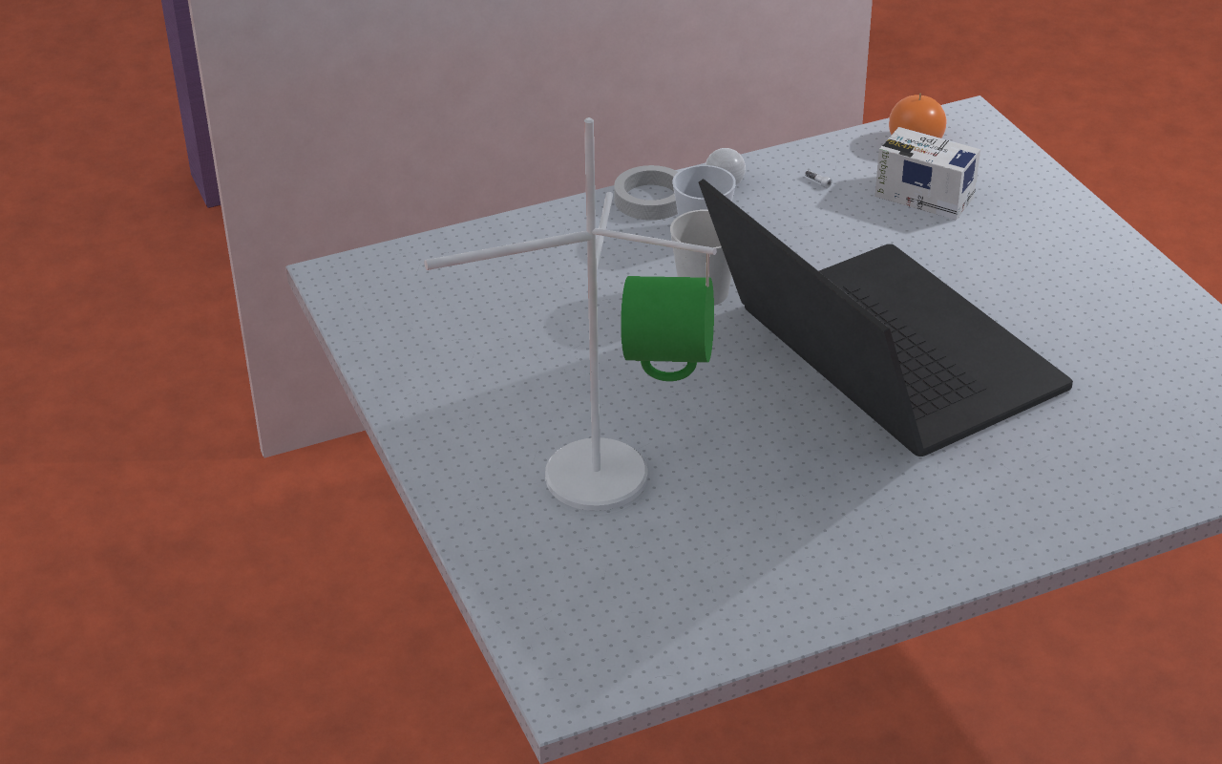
### farther from camera: the laptop at <857, 350> or the bolt at <819, 179>?
The bolt

### Of the box at <927, 173> and the mug at <667, 323>, which one is farther from the camera?
The box

### Identify whichever of point <888, 87> and point <322, 4> lies farther from the camera.
Point <888, 87>

### Say which is nearer to the lens: point <906, 106> or point <996, 422>.
Point <996, 422>

### Between point <251, 144> and point <601, 688>, what's closest to the camera?
Point <601, 688>

### From this vantage point, how far off is point <882, 356>? A rough figure will do.
Roughly 2.2 m

### What is the Euclidean distance between the bolt at <819, 179> and the mug at <667, 323>? A rough figure will do.
Roughly 0.8 m

